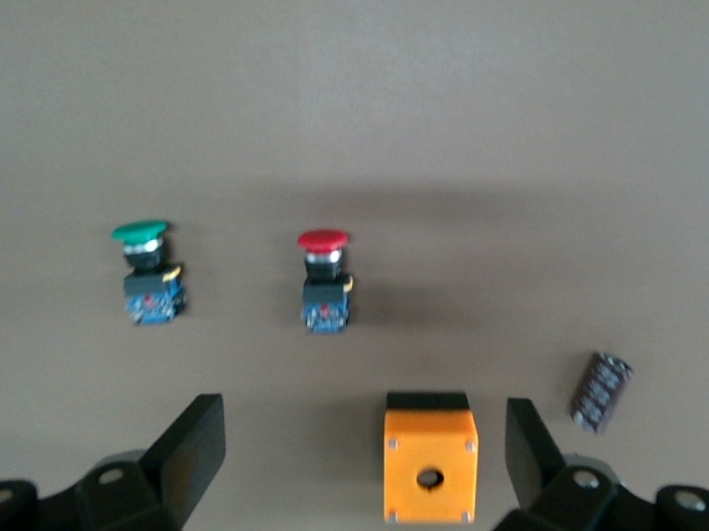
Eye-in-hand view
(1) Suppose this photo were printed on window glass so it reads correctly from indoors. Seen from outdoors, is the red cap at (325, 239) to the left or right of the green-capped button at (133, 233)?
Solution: left
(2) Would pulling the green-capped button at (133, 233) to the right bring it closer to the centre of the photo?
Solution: yes
